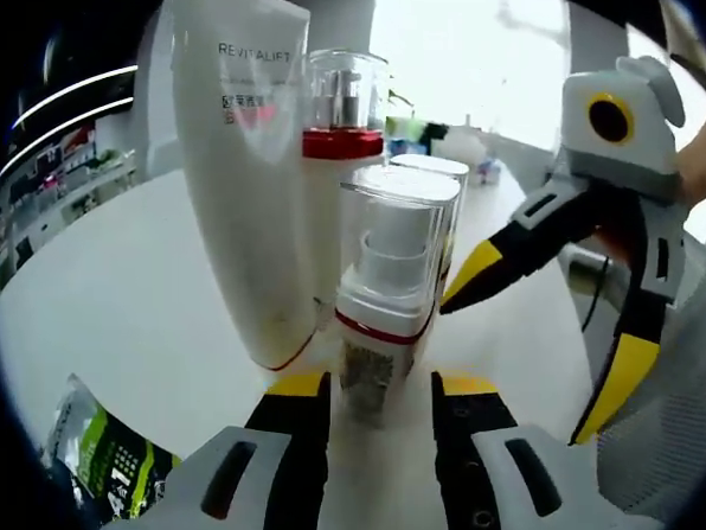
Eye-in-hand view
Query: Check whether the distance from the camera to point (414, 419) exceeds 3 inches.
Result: yes
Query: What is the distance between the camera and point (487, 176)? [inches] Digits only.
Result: 23.5
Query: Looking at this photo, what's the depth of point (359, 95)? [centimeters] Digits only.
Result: 9.3
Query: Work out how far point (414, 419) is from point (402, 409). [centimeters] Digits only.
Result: 0.9
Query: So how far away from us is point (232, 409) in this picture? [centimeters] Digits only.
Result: 11.8
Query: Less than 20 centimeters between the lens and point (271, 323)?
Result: yes
